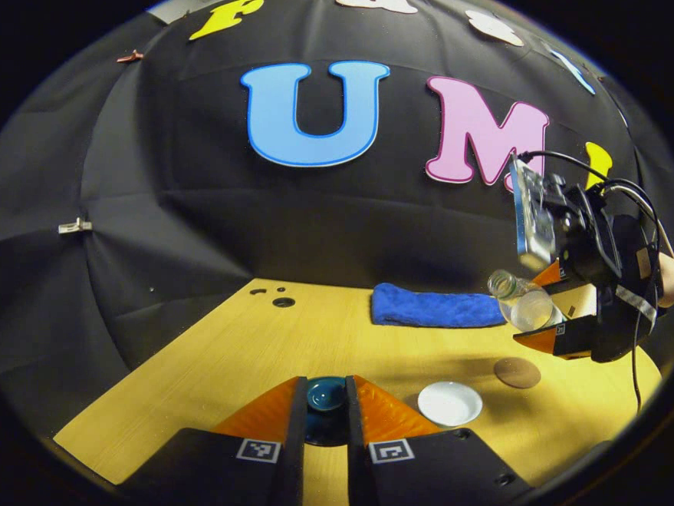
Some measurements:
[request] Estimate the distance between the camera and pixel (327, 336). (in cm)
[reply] 43.0 centimeters
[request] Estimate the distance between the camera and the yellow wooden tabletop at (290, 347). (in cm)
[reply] 38.7 centimeters
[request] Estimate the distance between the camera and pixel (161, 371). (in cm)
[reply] 25.6 centimeters
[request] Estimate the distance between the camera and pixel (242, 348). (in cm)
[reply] 36.6 centimeters
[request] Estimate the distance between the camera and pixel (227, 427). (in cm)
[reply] 6.7 centimeters
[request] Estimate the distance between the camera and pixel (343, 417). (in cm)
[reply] 9.9 centimeters
